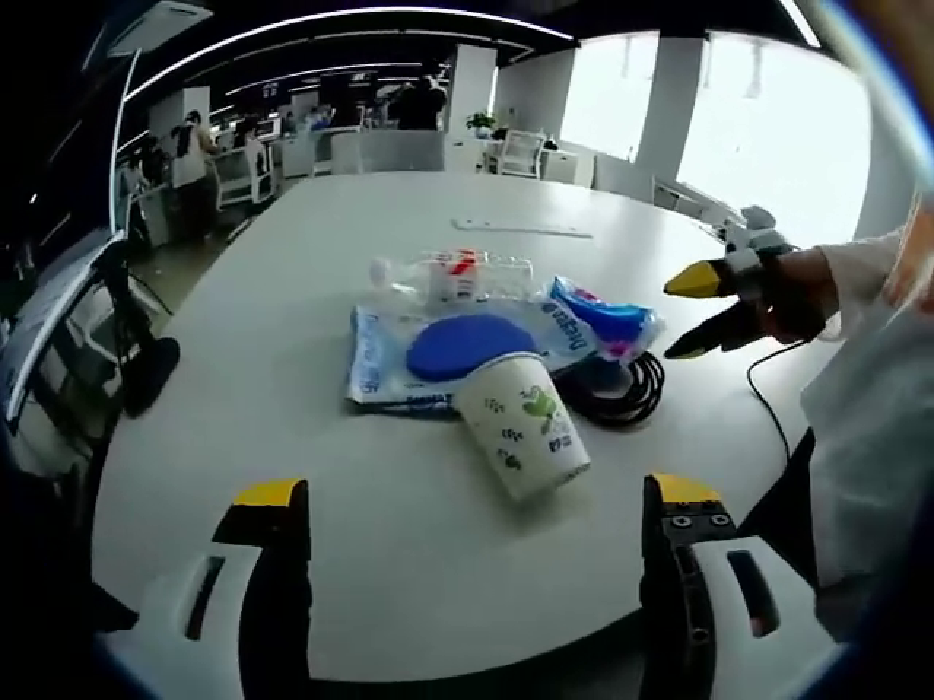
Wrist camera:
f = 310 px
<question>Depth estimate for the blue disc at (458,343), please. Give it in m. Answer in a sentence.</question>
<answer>The blue disc at (458,343) appears at a camera distance of 0.269 metres.</answer>
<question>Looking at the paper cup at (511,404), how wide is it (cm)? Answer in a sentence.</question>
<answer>The span of the paper cup at (511,404) from edge to edge is 5.5 centimetres.</answer>
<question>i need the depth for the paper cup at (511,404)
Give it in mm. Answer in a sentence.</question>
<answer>The paper cup at (511,404) sits 174 millimetres from the camera.</answer>
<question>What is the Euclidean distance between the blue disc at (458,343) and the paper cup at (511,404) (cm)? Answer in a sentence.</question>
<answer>The vector from the blue disc at (458,343) to the paper cup at (511,404) has a length of 10.7 centimetres.</answer>
